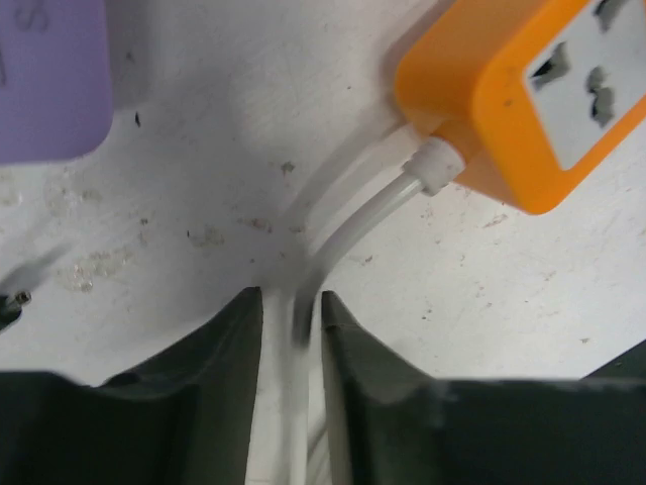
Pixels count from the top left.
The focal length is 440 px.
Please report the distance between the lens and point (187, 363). ~8.2 cm
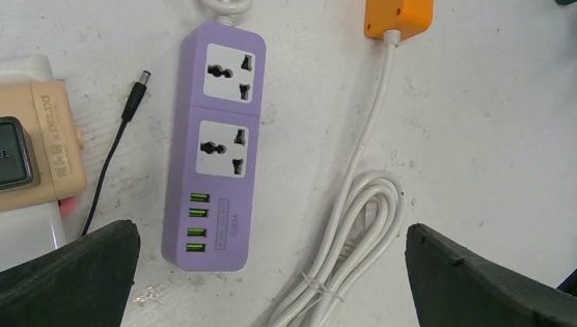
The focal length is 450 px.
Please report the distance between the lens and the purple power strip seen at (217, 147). ~28.9 cm
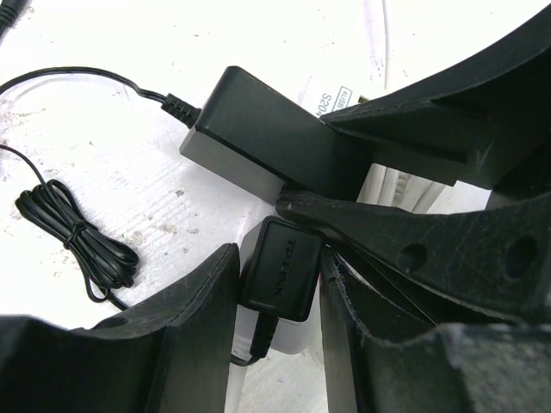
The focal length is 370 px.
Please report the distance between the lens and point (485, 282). ~6.6 cm
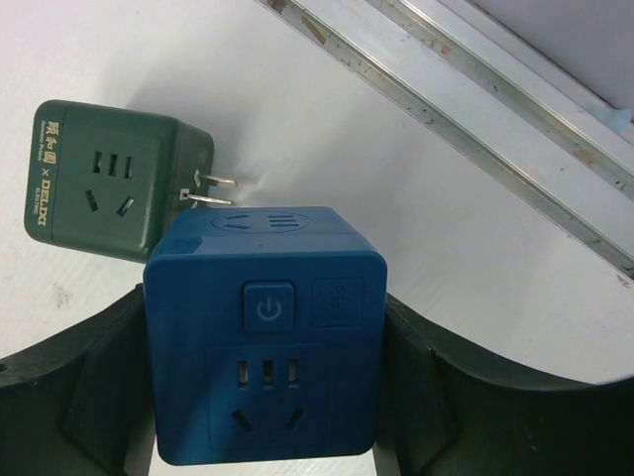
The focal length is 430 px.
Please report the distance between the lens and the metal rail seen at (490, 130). ~21.6 cm
